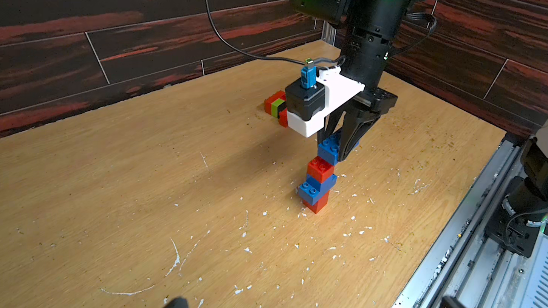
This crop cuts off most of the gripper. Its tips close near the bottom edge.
Operator: How far sideways must you move the gripper to be aligned with the lego at [320, 170], in centimetres? Use a full sentence.
Robot: With respect to the gripper tips, the lateral displacement of the lego at [320, 170] is 1.9cm right.
